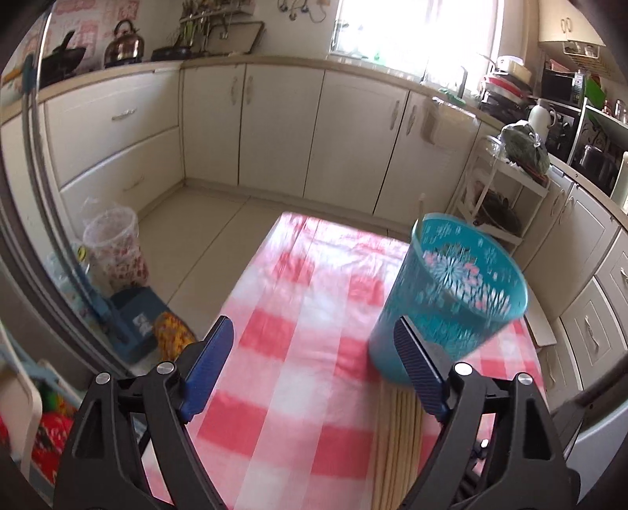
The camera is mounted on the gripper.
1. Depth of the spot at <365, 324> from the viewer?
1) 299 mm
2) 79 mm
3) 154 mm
1) 299 mm
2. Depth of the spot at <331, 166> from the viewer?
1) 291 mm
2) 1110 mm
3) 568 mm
2) 1110 mm
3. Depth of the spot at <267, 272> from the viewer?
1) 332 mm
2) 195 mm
1) 332 mm
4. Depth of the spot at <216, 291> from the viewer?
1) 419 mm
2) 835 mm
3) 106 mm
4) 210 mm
2) 835 mm
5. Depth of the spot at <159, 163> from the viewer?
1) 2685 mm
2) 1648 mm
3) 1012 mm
3) 1012 mm
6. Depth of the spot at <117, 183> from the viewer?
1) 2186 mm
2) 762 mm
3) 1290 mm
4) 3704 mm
2) 762 mm
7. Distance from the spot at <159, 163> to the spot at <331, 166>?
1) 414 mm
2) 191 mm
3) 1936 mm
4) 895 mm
4) 895 mm
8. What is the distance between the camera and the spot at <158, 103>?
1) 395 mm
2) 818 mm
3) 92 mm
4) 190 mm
2) 818 mm
